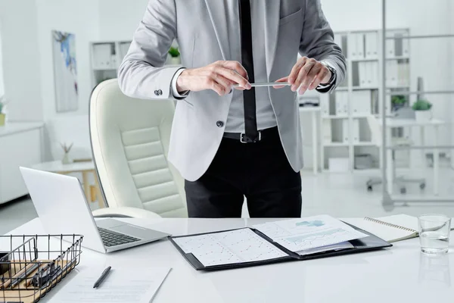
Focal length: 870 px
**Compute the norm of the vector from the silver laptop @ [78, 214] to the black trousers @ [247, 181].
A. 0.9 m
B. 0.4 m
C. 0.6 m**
C. 0.6 m

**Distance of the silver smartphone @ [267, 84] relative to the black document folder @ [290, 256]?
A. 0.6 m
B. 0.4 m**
B. 0.4 m

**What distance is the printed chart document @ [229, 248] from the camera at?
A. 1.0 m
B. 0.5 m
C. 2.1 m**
C. 2.1 m

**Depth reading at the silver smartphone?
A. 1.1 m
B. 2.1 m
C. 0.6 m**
B. 2.1 m

